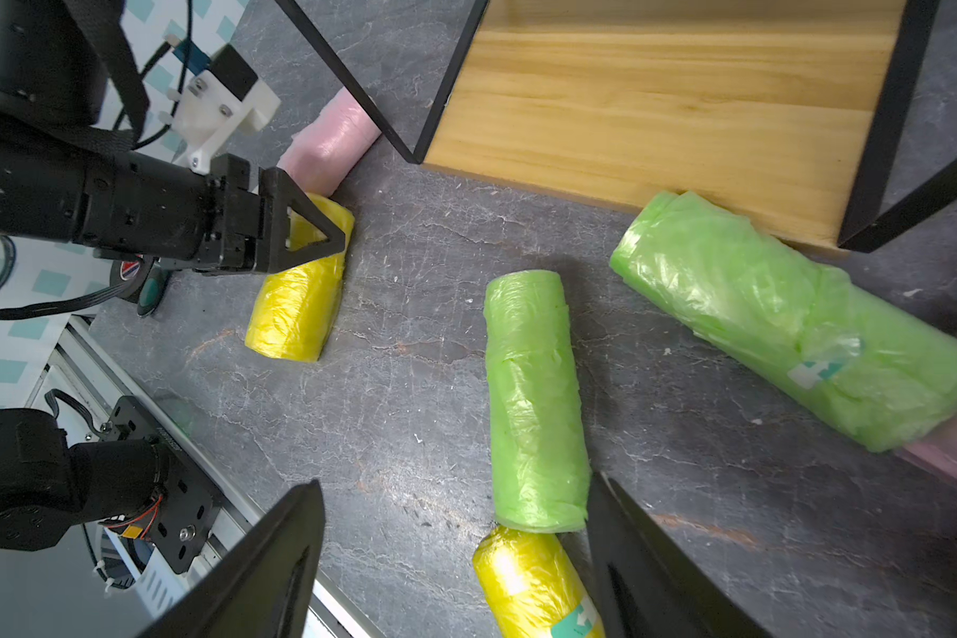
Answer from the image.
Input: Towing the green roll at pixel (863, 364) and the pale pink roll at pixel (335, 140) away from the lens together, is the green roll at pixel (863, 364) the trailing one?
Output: Yes
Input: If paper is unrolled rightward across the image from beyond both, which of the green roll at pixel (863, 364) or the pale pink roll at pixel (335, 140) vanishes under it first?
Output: The pale pink roll
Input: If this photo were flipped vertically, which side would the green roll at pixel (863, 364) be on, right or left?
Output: Right
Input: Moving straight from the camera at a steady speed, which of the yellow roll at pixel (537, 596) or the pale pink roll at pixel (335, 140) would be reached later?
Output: The pale pink roll
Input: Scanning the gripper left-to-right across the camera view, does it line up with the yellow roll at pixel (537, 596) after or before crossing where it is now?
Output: After
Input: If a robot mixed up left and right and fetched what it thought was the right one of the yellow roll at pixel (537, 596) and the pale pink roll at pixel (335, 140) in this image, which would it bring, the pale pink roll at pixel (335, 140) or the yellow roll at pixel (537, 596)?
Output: The pale pink roll
